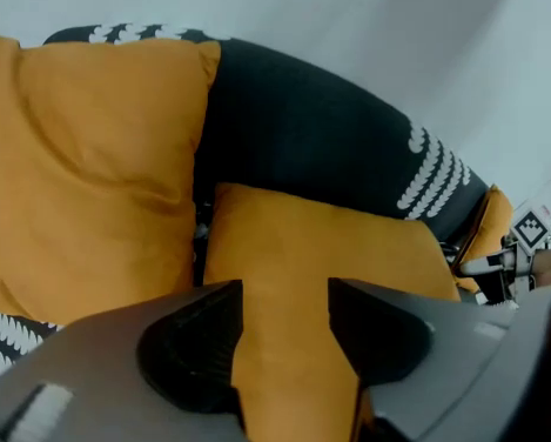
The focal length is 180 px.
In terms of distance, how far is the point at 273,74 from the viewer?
0.198 m

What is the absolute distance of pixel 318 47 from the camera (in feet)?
0.635

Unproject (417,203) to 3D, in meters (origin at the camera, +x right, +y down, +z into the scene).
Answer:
(0.351, -0.034, 0.358)

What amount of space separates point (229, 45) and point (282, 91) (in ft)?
0.337

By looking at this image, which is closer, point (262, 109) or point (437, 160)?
point (262, 109)

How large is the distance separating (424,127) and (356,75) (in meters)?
0.206

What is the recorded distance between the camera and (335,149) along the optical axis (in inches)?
10.42

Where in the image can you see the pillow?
(316, 241)

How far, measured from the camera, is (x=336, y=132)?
248 mm

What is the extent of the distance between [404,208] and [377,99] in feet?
0.868

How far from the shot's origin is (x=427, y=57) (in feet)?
0.549

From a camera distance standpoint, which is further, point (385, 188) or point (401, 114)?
point (385, 188)

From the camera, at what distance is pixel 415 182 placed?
12.49 inches

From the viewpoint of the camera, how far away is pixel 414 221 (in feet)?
1.251

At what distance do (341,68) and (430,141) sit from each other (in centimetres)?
24.7

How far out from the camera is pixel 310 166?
0.917ft

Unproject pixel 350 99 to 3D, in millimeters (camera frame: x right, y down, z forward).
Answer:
(118, -193, 226)

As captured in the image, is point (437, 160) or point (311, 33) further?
point (437, 160)
